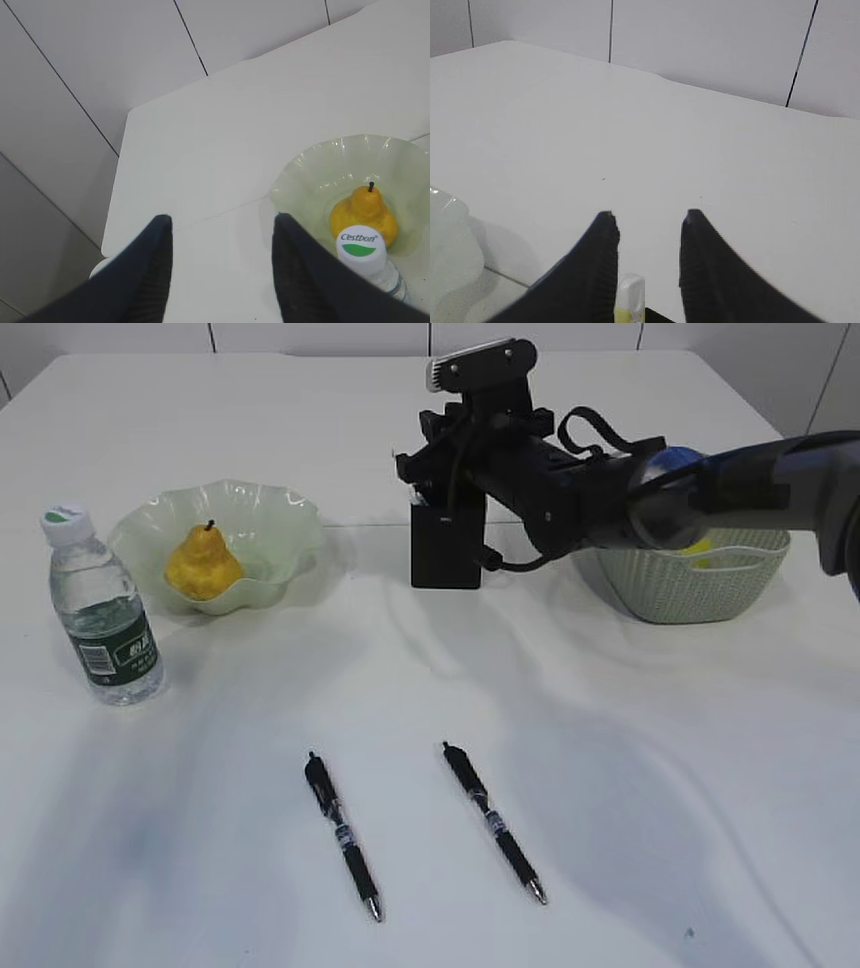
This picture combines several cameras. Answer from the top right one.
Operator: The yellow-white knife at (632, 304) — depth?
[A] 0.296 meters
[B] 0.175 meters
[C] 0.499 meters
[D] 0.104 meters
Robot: B
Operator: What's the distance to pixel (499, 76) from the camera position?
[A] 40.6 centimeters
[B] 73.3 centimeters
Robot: B
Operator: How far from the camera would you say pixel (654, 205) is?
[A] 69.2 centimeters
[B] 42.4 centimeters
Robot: B
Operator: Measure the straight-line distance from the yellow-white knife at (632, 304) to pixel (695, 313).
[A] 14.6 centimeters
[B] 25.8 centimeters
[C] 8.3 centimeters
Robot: C
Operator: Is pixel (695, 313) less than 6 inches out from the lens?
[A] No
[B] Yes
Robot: B
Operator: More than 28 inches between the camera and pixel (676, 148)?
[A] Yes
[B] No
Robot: B
